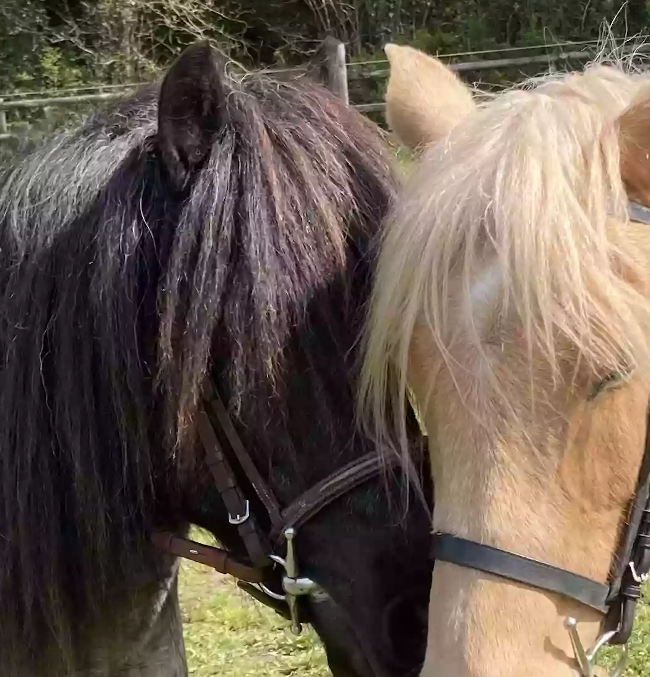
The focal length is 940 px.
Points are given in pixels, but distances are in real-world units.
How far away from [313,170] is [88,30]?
14.5 m

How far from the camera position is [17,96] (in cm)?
1422

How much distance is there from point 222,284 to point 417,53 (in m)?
0.64

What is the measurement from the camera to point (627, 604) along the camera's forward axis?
1260 mm

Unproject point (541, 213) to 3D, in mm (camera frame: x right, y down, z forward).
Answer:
(266, -154, 1166)

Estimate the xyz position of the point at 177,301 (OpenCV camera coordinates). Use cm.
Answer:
(-20, -5, 126)

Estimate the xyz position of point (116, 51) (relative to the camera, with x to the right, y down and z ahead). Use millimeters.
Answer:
(-2978, -4096, 13883)

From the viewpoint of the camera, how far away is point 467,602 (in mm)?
1116

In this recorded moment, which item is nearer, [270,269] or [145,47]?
[270,269]

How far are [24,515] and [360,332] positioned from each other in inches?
21.3

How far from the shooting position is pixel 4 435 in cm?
134

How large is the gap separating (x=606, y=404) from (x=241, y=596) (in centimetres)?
317

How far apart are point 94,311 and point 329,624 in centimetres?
55

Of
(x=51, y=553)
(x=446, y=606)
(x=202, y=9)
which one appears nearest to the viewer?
(x=446, y=606)

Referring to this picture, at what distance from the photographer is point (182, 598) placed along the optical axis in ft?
13.5

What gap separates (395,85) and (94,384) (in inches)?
26.7

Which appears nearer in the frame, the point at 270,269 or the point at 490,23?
the point at 270,269

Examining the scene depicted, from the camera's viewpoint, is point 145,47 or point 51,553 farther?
point 145,47

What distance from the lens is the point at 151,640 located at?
5.07 feet

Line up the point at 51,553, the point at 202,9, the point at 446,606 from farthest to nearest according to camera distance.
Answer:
1. the point at 202,9
2. the point at 51,553
3. the point at 446,606

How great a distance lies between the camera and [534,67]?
1158 centimetres

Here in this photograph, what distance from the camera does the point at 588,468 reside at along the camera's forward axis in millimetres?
1174

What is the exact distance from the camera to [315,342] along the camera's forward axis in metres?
1.30
